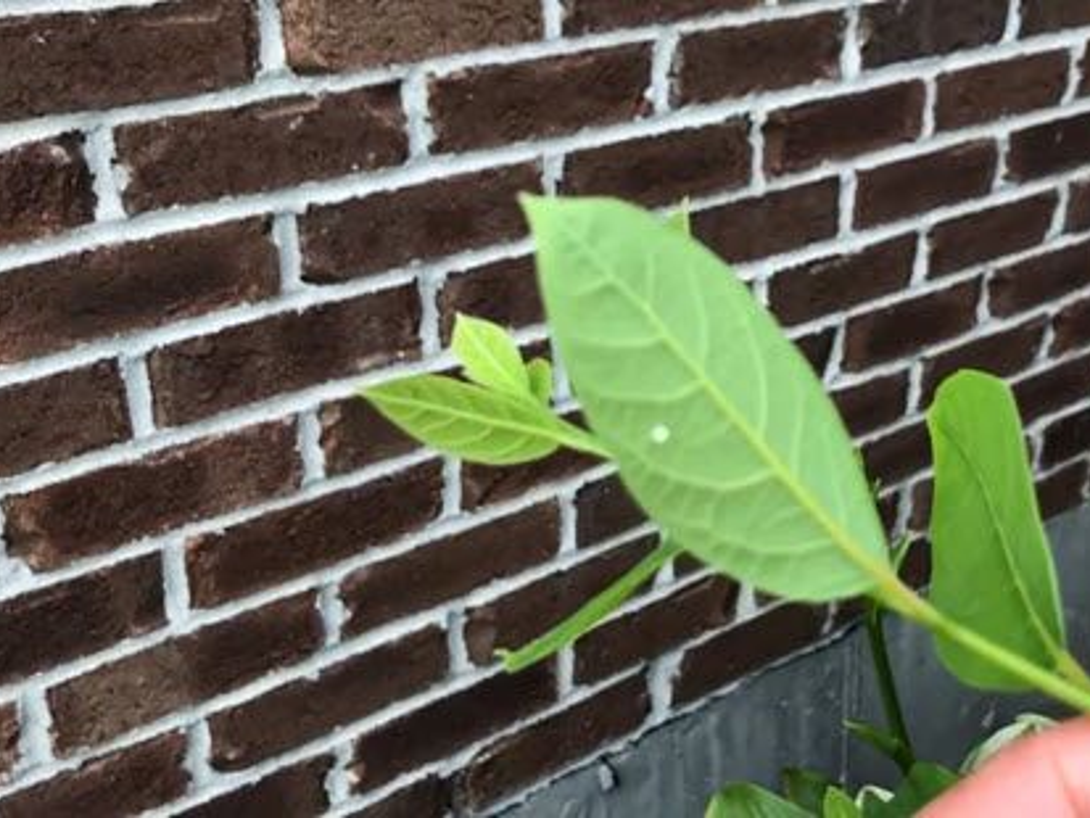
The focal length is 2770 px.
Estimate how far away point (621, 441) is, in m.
0.769
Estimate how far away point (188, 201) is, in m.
1.514
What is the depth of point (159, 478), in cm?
156.6
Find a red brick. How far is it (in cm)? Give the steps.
Pixel: (151, 494)
Opposite edges: (6, 539), (294, 452)
Size in the image = sqrt((294 - 6)^2 + (539 - 452)^2) = 301 px
Real size: about 17.0 cm
Depth = focal length * real size / size in the image = 2770 * 17.0 / 301 = 156.4 cm
